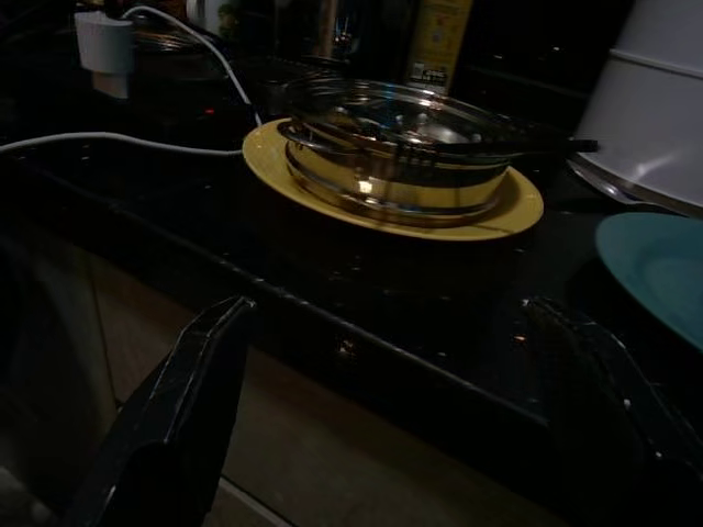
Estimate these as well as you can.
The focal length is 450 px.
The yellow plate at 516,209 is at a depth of 294 mm.
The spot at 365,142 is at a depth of 245 mm.
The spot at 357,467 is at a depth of 275 mm.
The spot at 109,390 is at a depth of 418 mm.
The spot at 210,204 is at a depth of 268 mm.
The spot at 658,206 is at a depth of 401 mm.
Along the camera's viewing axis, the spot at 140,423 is 66 mm out.
